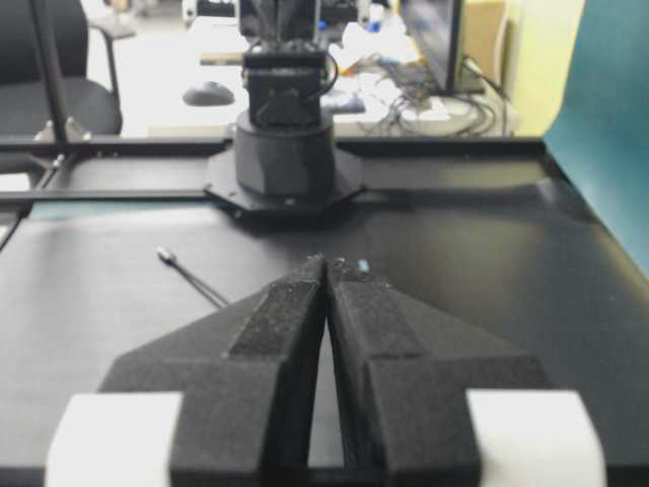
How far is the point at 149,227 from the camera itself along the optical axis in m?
0.59

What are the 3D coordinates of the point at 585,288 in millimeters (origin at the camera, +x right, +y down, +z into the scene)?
(206, 28, 513)

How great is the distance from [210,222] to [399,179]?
0.21 metres

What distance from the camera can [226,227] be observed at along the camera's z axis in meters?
0.59

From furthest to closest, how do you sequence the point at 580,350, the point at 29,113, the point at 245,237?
the point at 29,113, the point at 245,237, the point at 580,350

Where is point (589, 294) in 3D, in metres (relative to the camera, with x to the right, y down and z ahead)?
(0.207, 0.032, 0.506)

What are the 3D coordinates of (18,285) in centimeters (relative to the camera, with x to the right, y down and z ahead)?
(-23.3, 2.5, 50.9)

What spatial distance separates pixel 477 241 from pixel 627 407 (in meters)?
0.21

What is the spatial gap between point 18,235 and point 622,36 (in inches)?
21.75

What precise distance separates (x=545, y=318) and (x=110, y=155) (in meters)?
0.49

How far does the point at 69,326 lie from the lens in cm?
46.4

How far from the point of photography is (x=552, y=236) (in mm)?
583

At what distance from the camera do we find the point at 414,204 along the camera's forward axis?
63.8 centimetres

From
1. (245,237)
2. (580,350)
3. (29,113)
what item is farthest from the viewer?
(29,113)

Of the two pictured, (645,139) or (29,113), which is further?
(29,113)

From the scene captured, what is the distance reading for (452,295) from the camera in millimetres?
502

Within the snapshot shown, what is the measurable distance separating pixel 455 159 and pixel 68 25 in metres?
1.22

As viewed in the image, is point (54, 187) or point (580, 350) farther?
point (54, 187)

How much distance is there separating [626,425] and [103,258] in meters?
0.40

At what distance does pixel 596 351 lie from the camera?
0.45 meters

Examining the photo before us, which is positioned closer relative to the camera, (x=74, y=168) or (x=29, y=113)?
(x=74, y=168)

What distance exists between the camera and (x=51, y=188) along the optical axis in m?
0.66

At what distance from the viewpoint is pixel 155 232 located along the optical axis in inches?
22.97
